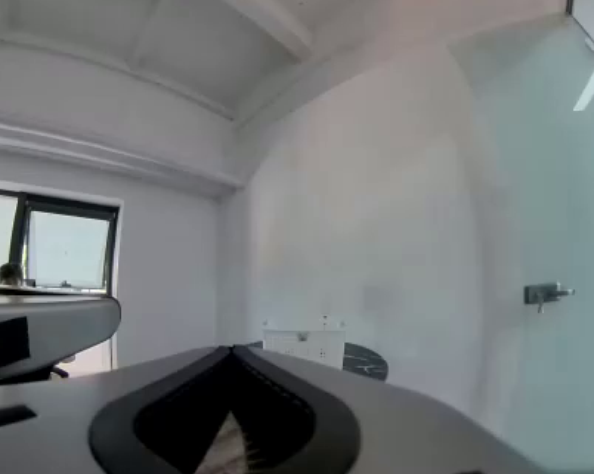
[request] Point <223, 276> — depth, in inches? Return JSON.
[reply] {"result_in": 87.9}
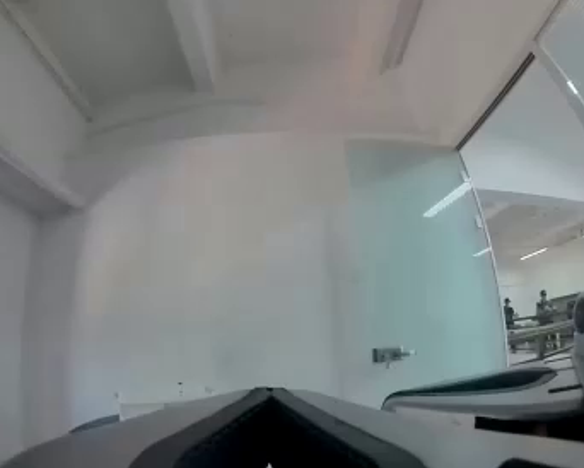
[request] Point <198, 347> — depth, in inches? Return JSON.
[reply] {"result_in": 51.0}
